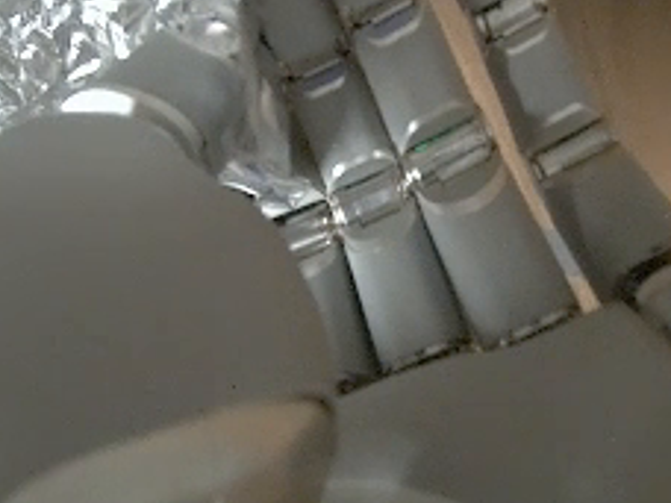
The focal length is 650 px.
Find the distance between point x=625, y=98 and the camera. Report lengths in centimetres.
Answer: 19.1 centimetres
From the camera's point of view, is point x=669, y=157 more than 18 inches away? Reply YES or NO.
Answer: NO
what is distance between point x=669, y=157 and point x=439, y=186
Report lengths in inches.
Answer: 4.5 inches
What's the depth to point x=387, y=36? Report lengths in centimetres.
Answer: 10.9 centimetres
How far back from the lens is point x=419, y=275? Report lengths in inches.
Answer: 4.4 inches
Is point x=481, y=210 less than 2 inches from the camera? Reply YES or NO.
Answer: NO
